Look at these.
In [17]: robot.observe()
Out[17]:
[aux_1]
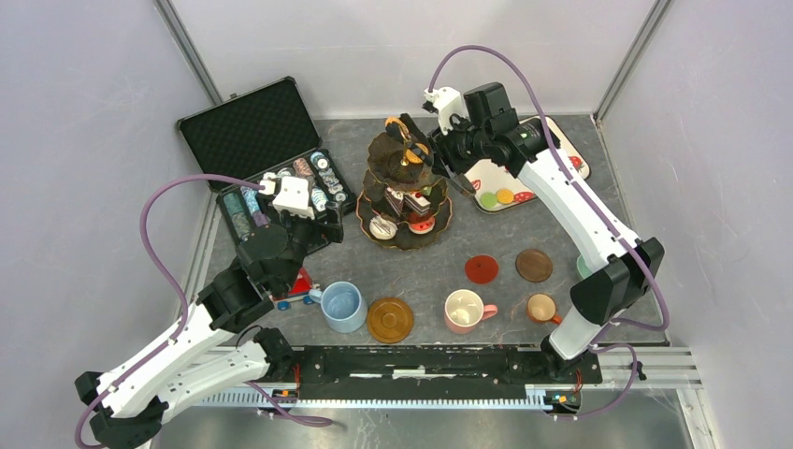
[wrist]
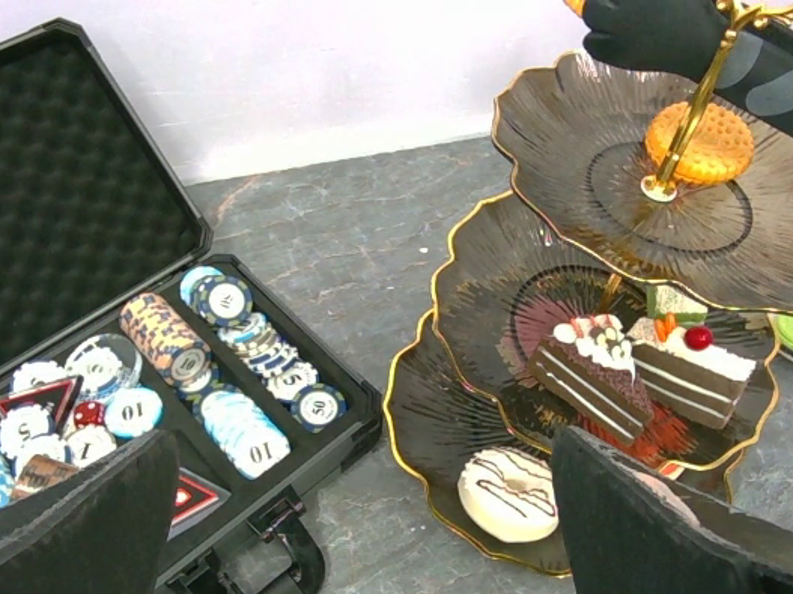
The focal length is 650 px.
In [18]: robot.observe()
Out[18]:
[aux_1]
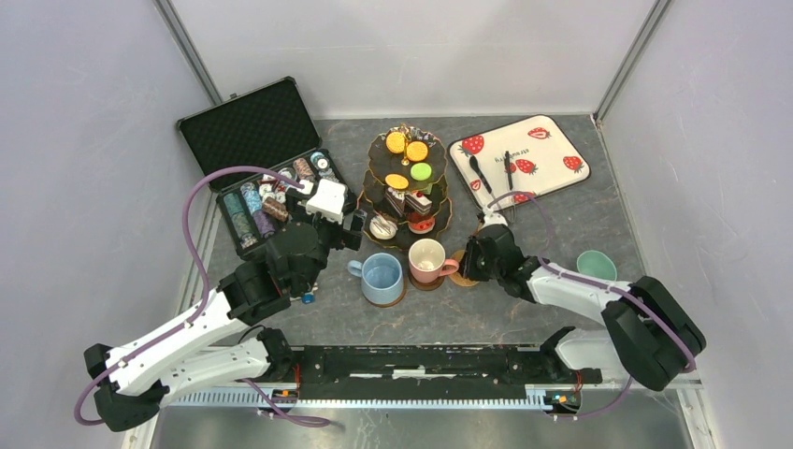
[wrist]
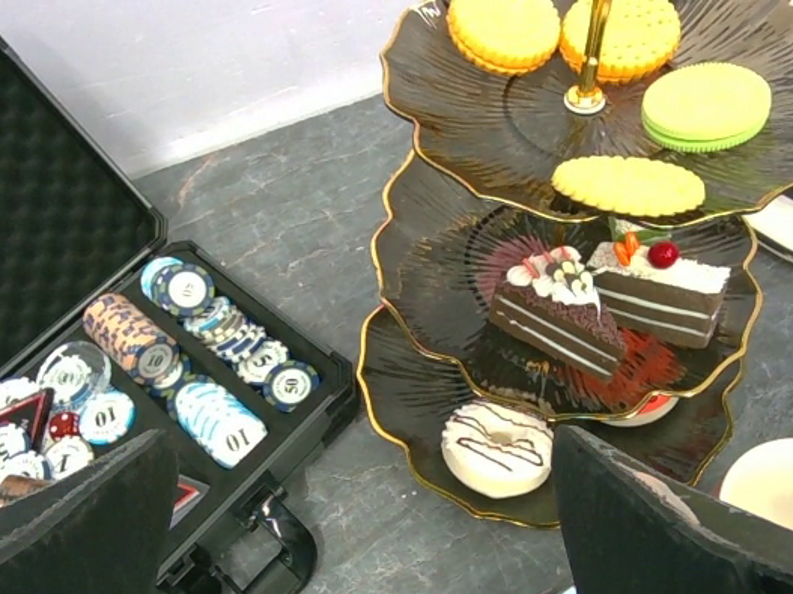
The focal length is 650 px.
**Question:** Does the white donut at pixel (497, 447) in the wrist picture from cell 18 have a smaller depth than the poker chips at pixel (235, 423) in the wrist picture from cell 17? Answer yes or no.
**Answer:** Yes.

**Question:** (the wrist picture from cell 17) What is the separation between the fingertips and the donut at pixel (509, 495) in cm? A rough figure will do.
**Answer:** 29

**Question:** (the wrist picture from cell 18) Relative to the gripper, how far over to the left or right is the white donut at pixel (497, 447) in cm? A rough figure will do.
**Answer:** right: 8

